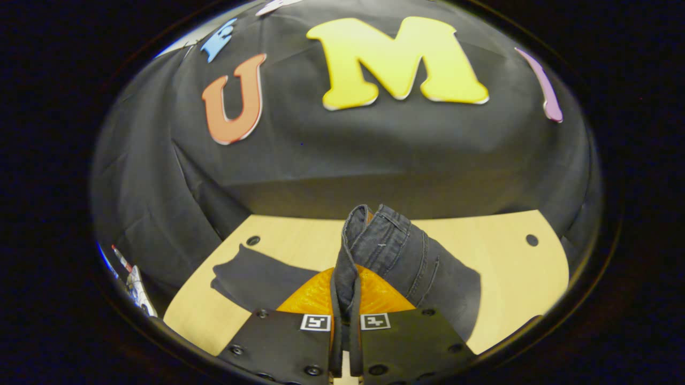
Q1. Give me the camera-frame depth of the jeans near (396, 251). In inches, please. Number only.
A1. 6.3

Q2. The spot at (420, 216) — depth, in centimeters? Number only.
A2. 45.2

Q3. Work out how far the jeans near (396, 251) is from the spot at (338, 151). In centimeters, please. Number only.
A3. 28.7

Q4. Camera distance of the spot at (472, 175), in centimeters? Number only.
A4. 32.5

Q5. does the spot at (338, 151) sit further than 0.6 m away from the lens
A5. no

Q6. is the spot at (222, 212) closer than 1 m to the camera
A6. yes

